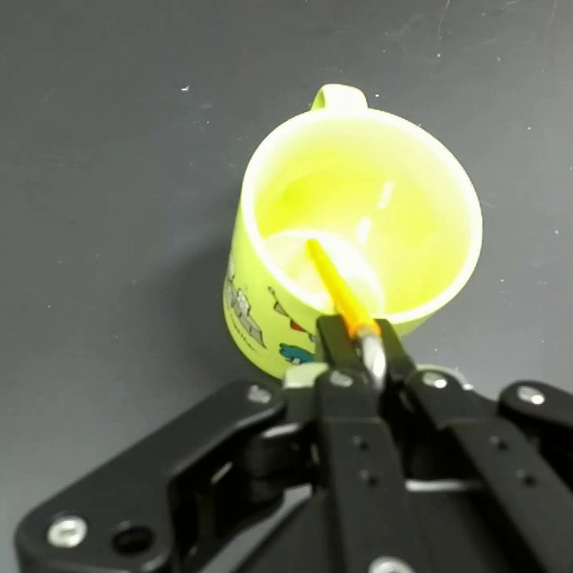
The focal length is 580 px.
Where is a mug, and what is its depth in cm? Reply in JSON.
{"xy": [356, 184], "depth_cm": 24.2}
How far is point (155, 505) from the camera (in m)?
0.09
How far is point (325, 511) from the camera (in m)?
0.09
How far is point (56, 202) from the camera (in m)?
0.30
